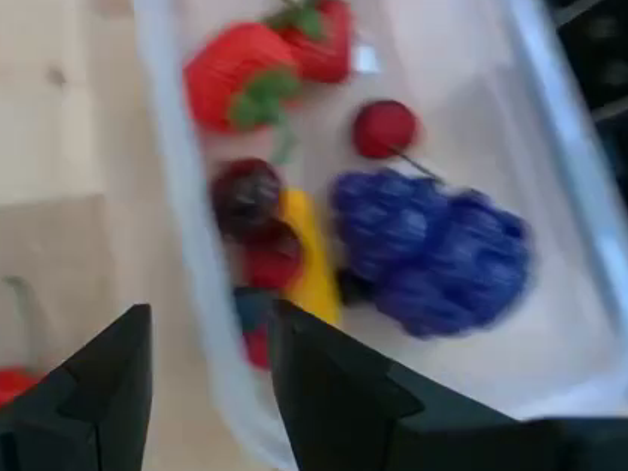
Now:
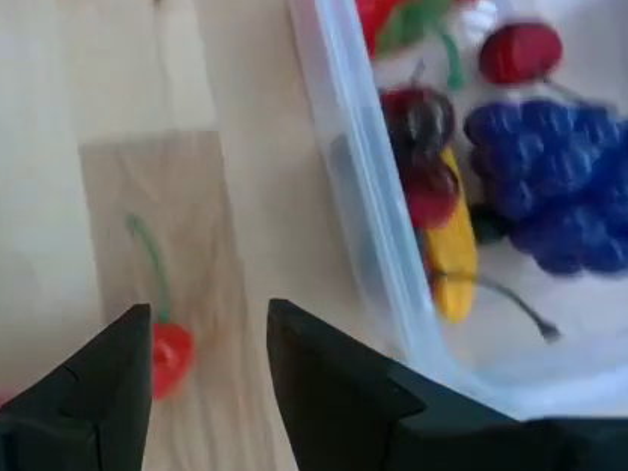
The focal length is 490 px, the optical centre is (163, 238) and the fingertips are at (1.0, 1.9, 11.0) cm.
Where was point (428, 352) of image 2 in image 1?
[246, 417]
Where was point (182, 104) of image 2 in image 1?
[75, 174]
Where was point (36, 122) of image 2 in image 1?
out of view
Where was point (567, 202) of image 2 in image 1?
[403, 265]
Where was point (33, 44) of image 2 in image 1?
out of view
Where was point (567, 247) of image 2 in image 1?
[411, 309]
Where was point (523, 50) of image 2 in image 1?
[380, 127]
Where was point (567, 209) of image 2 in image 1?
[403, 272]
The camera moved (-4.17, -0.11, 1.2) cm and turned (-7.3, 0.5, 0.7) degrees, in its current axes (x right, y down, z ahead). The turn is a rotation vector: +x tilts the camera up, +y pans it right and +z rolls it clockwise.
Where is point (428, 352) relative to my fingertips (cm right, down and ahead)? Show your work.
Match in image 1: (246, 417)
Lens distortion: small
With the camera's turn undone = (246, 417) rotated by (7.3, -0.5, -0.7) degrees = (240, 348)
Disparity in x = 240 - 428 = -188 px
Pixels from centre = 240 - 163 = 77 px
Depth = (focal length * move right - pixels from centre * move ahead) / disparity = (490 * (-4.17) - 77 * 1.2) / (-188) = (-2043.3 - 92.4) / (-188) = -2135.7 / (-188) = 11.4 cm
Right of the camera = (x - centre x) * depth / focal length = (428 - 163) * 11.4 / 490 = 6.2 cm
Down from the camera = (y - centre y) * depth / focal length = (352 - 238) * 11.4 / 490 = 2.7 cm
Offset = (right, down, depth) - fingertips = (6.2, 2.7, 11.4) - (1.0, 1.9, 11.0) = (5.2, 0.8, 0.4) cm
Would closing now pinch that exact spot? no
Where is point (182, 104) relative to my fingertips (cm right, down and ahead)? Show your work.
Match in image 1: (75, 174)
Lens distortion: small
With the camera's turn undone = (75, 174) rotated by (7.3, -0.5, -0.7) degrees = (67, 110)
Disparity in x = 67 - 182 = -115 px
Pixels from centre = 67 - 163 = -96 px
Depth = (focal length * move right - pixels from centre * move ahead) / disparity = (490 * (-4.17) - (-96) * 1.2) / (-115) = (-2043.3 - (-115.2)) / (-115) = -1928.1 / (-115) = 16.8 cm
Right of the camera = (x - centre x) * depth / focal length = (182 - 163) * 16.8 / 490 = 0.7 cm
Down from the camera = (y - centre y) * depth / focal length = (104 - 238) * 16.8 / 490 = -4.6 cm
Offset = (right, down, depth) - fingertips = (0.7, -4.6, 16.8) - (1.0, 1.9, 11.0) = (-0.3, -6.5, 5.8) cm
Would closing now pinch that exact spot? no
